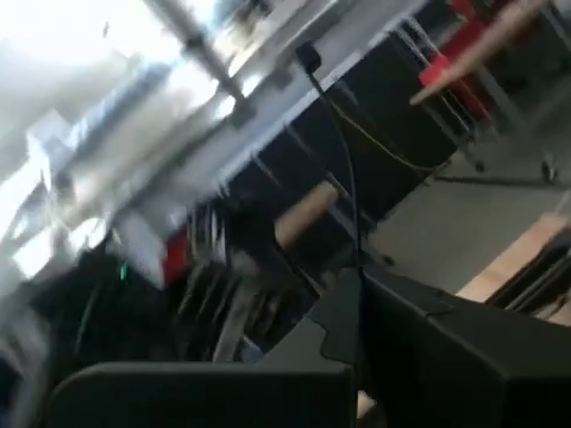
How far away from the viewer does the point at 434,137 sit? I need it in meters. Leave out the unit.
4.34
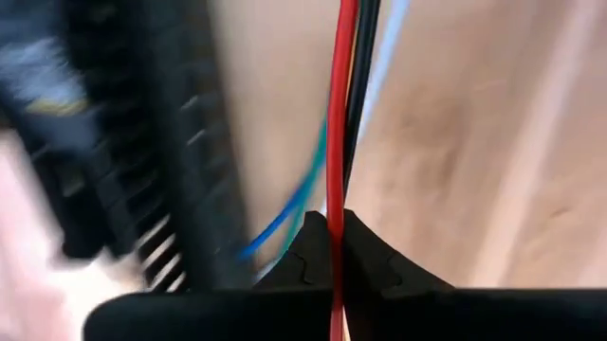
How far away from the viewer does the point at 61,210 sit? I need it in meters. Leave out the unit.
0.17
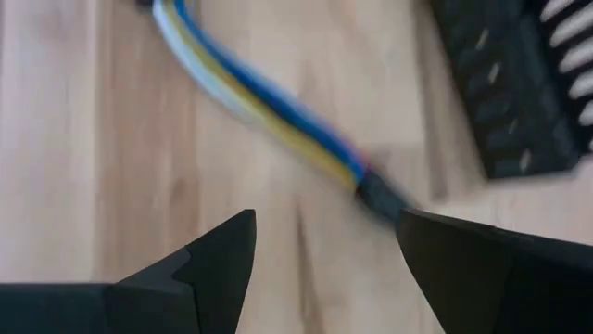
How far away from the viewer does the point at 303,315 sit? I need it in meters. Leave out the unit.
0.15
